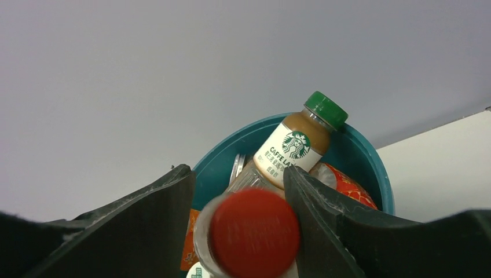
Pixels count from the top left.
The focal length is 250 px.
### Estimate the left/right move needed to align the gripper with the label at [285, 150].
42 millimeters to the right

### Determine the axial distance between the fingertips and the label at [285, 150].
roughly 59 millimeters

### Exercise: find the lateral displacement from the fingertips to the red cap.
7 millimeters to the right

